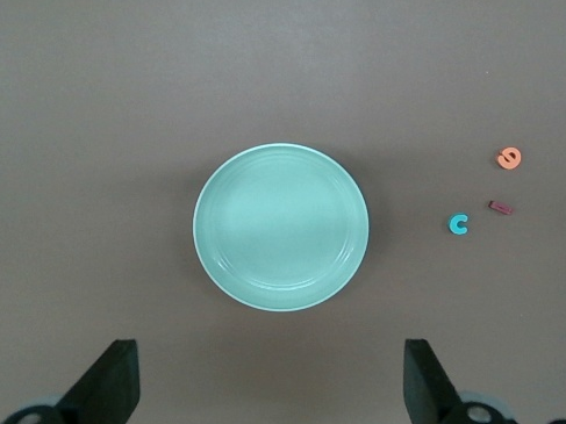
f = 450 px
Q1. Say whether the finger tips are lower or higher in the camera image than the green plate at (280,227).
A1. lower

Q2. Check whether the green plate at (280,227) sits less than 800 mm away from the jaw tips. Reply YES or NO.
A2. YES

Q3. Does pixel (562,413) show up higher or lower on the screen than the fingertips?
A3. lower

